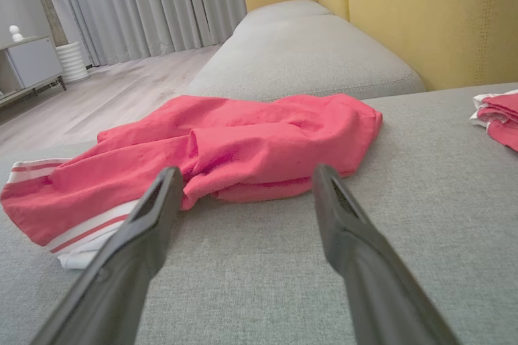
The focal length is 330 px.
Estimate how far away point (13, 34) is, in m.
2.751
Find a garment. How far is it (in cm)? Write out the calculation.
Location: (215, 149)
Endpoints: (0, 202), (378, 112)
Apparent size = √((378 − 0)² + (202 − 112)²) = 389 px
True size ≈ 33.9 cm
Distance = focal length × true size / apparent size = 330 × 33.9 / 389 = 28.8 cm
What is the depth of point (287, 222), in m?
0.258
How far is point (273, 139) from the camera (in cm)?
24.7
